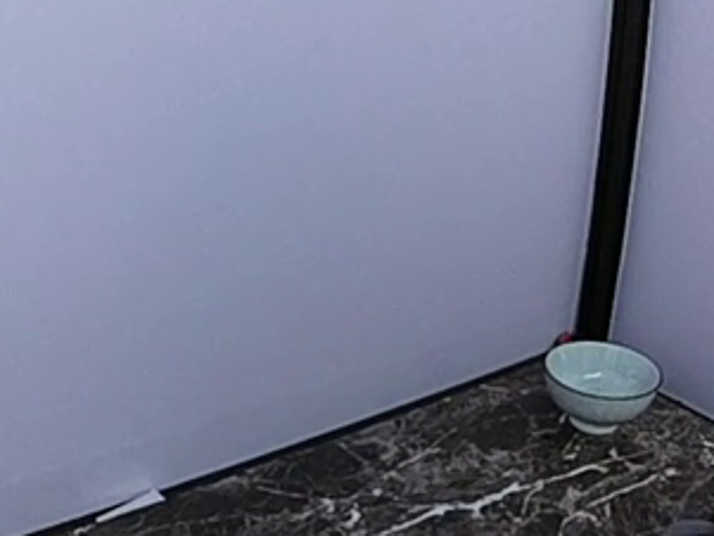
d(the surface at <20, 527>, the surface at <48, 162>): 11.5 inches
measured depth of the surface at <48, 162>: 21.2 inches
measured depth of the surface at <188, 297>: 25.1 inches
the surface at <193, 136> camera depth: 23.6 inches
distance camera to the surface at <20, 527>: 23.6 inches
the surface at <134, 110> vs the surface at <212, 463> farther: the surface at <212, 463>
